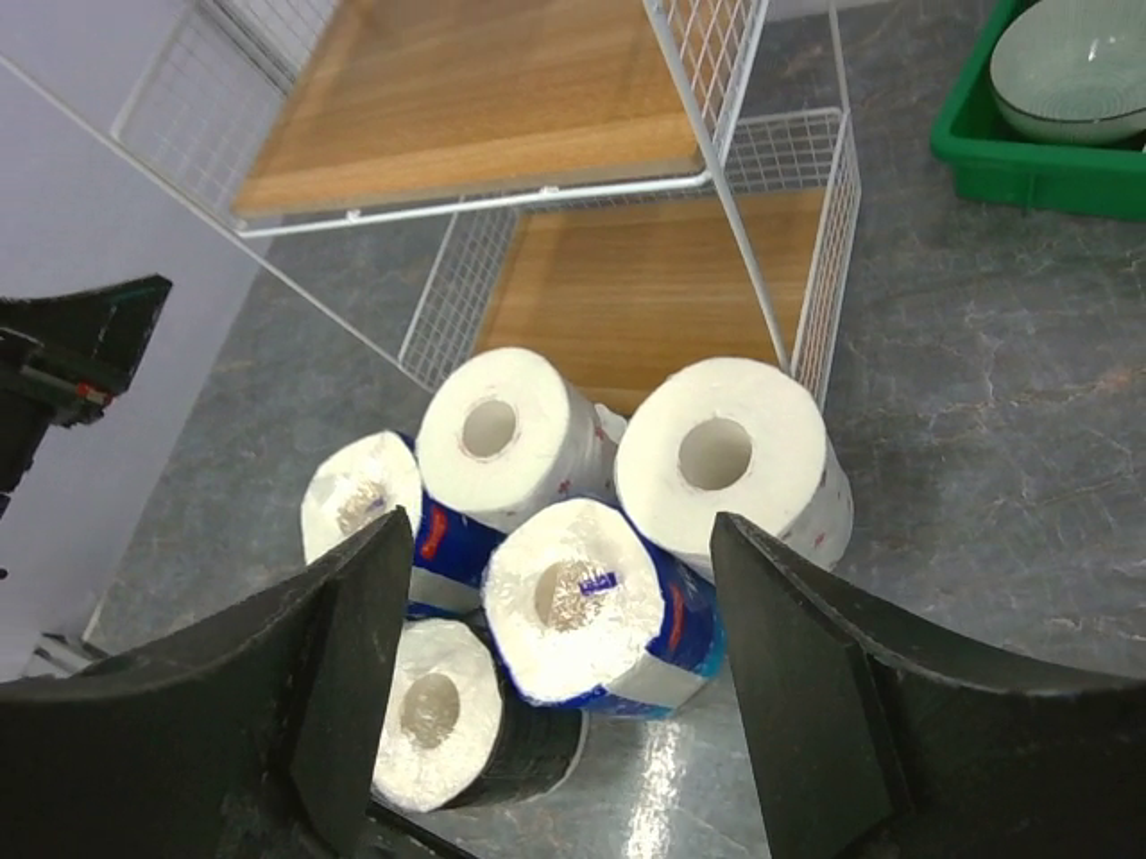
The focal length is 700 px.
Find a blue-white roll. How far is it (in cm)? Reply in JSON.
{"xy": [600, 611], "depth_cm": 35.1}
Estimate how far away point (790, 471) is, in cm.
33.3
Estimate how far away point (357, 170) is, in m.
0.355
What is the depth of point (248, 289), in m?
0.867
